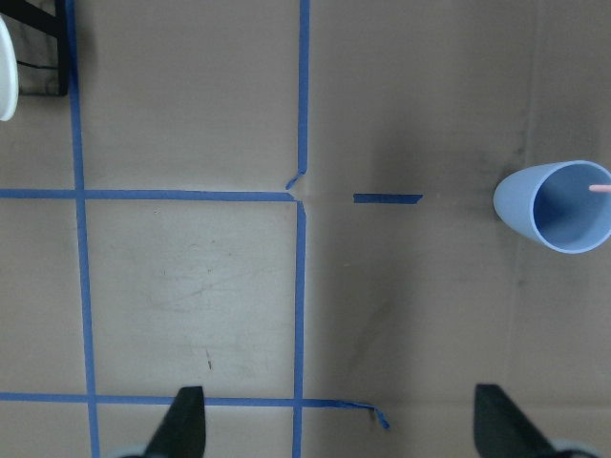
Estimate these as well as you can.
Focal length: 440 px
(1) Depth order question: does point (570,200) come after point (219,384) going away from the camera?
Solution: Nope.
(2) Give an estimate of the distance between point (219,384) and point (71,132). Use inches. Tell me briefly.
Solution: My estimate is 12.6 inches.
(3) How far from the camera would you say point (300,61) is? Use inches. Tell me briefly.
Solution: It's about 17.8 inches away.
